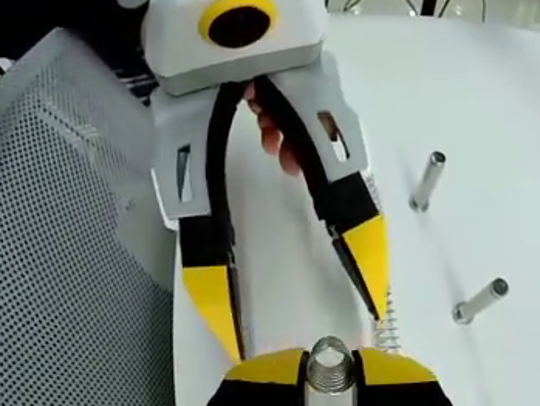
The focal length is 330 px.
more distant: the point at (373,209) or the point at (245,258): The point at (245,258).
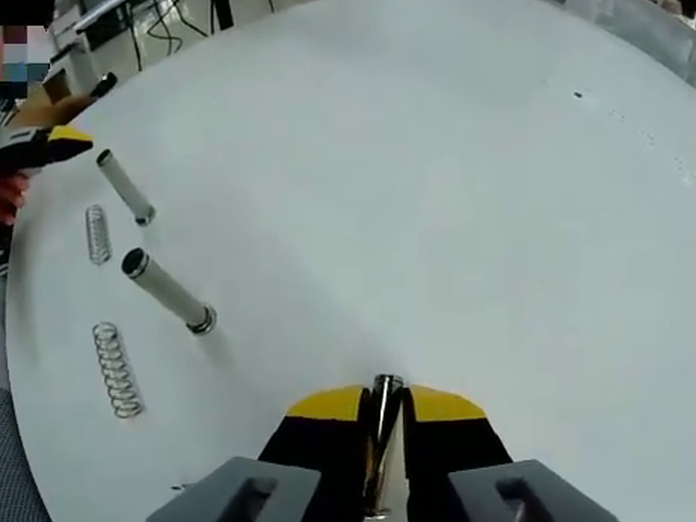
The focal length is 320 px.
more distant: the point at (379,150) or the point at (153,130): The point at (153,130).
